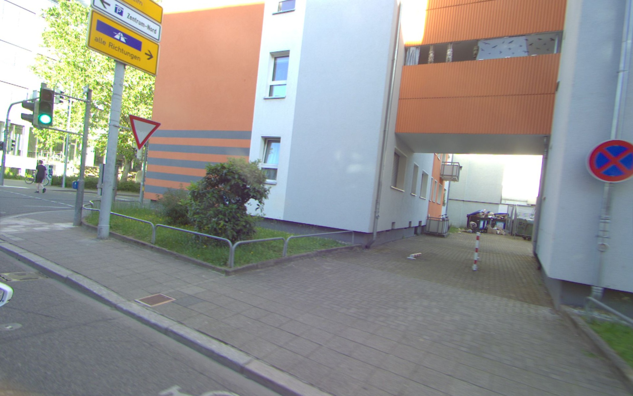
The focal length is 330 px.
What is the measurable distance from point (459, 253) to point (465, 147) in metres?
3.64

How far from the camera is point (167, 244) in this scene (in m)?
6.72

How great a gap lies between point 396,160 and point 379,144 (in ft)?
11.5

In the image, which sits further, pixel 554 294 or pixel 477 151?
pixel 477 151

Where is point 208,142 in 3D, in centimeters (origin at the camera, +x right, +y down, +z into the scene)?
(-415, -235, 1230)

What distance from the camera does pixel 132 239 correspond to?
7094mm

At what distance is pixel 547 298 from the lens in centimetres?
602

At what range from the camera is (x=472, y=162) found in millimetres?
29195

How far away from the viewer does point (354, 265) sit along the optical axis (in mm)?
7124

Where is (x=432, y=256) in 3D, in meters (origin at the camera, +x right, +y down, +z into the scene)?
(3.43, 1.45, 9.80)

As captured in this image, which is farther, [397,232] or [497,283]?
[397,232]

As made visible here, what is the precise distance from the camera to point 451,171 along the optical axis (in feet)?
73.6

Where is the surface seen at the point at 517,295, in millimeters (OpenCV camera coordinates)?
(3638, 1564, 5941)

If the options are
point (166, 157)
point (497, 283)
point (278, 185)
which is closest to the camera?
point (497, 283)

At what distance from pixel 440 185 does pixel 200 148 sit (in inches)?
734

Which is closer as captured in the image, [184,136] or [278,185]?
[278,185]

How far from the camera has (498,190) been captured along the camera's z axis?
92.6ft

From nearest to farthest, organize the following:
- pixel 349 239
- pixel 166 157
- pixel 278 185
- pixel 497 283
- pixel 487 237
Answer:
pixel 497 283
pixel 349 239
pixel 278 185
pixel 166 157
pixel 487 237

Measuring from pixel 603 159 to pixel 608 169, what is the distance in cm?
15

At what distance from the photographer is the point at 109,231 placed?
7424 millimetres

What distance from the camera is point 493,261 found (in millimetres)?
10298

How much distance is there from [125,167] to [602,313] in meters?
35.1

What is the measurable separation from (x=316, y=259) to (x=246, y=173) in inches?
92.1
